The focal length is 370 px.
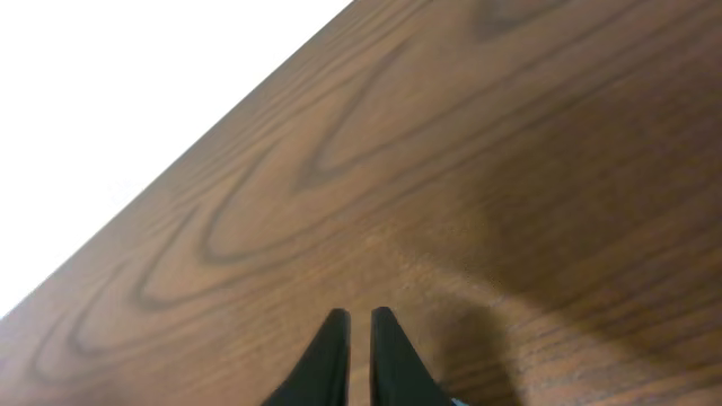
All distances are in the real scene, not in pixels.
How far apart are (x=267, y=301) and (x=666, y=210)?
0.20m

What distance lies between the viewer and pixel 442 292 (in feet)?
0.54

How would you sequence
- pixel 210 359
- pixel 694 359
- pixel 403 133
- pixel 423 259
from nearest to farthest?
1. pixel 694 359
2. pixel 423 259
3. pixel 403 133
4. pixel 210 359

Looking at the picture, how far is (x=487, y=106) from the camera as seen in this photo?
0.575 feet

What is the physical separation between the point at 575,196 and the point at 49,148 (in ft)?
1.25

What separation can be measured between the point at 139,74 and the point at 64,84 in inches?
2.03

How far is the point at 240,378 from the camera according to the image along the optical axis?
0.720 feet

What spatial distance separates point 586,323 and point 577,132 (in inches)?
2.97

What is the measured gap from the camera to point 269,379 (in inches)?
8.19

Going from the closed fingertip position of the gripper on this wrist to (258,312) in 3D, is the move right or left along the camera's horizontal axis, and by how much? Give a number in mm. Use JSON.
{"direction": "left", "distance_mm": 61}

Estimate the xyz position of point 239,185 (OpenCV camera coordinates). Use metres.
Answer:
(-0.086, -0.012, 0.268)

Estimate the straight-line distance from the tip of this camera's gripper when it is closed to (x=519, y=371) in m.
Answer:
0.08

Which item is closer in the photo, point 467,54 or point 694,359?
point 694,359

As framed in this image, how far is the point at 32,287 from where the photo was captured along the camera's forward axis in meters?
0.45

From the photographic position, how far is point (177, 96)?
28.8 centimetres

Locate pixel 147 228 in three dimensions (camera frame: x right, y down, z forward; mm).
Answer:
(-189, 24, 327)

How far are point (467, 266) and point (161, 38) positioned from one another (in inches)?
9.80

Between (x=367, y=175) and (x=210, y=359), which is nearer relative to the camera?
(x=367, y=175)

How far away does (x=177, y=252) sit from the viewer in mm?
291

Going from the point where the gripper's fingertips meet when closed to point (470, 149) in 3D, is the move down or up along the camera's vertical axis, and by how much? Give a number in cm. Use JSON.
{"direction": "up", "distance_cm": 6.0}

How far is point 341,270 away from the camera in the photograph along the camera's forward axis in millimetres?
199

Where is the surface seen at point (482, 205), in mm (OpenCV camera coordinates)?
(56, 2, 165)

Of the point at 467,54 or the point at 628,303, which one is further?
the point at 467,54

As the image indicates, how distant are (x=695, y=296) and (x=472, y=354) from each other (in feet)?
0.26

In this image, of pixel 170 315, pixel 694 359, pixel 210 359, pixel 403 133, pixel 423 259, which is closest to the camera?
pixel 694 359

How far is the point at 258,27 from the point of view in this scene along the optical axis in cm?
25.9

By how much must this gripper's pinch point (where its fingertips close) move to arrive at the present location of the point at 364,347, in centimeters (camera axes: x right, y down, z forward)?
(0.4, 3.7, 8.5)
